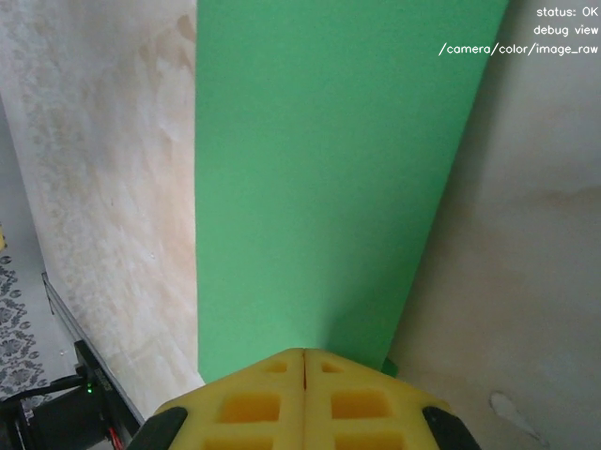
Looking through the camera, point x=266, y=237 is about 0.12m away.
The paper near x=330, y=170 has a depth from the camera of 0.09m.
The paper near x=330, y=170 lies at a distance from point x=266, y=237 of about 0.04m.
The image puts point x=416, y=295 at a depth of 0.08m.
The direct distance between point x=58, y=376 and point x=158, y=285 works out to 0.63m.
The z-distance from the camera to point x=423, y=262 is 0.08m.
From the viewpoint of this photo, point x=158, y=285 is 0.21m away.
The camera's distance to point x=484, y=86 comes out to 0.06m.
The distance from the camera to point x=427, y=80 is 0.07m.
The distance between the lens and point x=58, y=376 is 0.66m.
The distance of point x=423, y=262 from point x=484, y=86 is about 0.04m.
